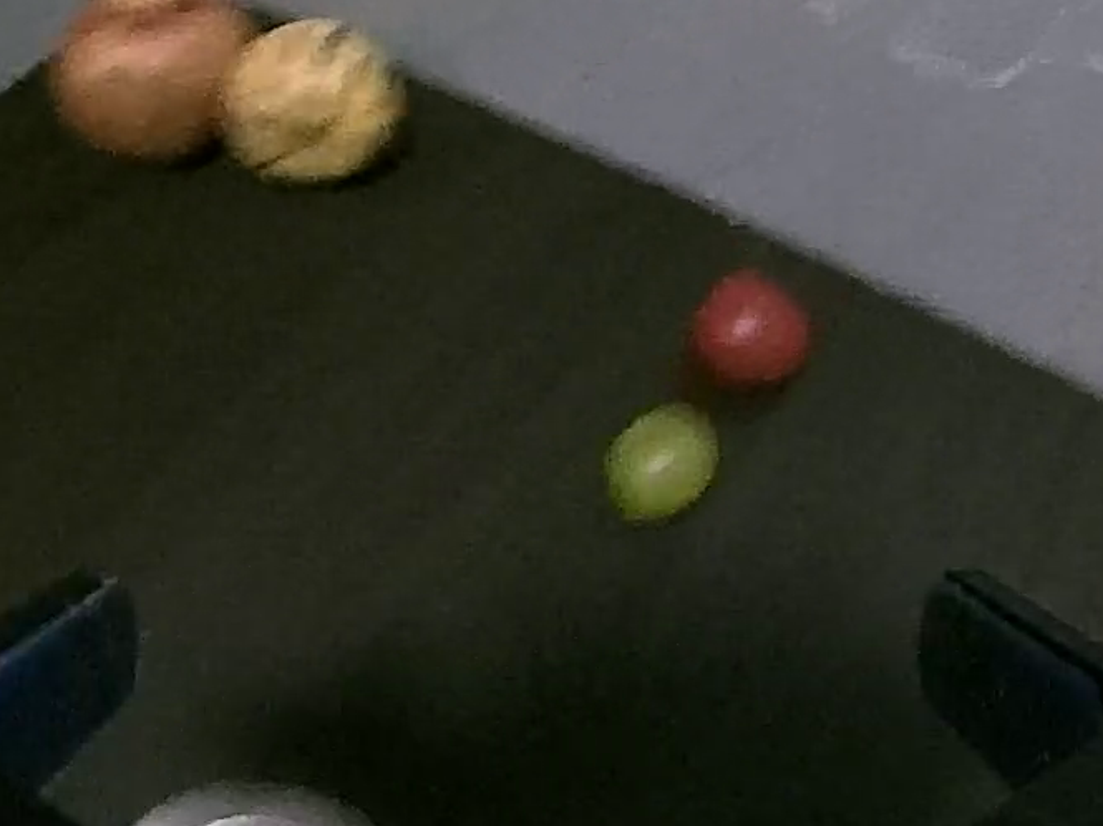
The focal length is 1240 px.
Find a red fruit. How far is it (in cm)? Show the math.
Location: (750, 335)
Edge pixels: (706, 297), (791, 374)
Span in the image = √((791 − 706)² + (374 − 297)²) = 115 px
Actual span ≈ 3.1 cm
Distance = focal length × actual span ÷ span in the image = 1240 × 3.1 ÷ 115 = 33.4 cm
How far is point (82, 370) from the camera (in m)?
0.35
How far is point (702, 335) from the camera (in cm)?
33.1
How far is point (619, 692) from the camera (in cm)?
28.6
